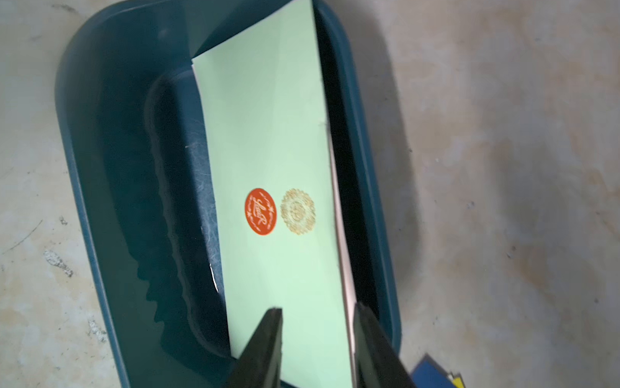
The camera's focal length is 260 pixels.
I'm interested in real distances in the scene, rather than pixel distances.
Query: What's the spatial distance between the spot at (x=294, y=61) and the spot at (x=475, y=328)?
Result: 25.2 cm
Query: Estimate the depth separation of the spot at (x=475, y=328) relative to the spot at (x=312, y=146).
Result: 9.7 cm
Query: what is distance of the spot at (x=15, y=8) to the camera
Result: 18.6 cm
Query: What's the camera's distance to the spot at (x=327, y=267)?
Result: 14.4 cm
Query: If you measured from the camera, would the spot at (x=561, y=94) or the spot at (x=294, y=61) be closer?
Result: the spot at (x=294, y=61)
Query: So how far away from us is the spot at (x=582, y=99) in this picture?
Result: 21.7 cm
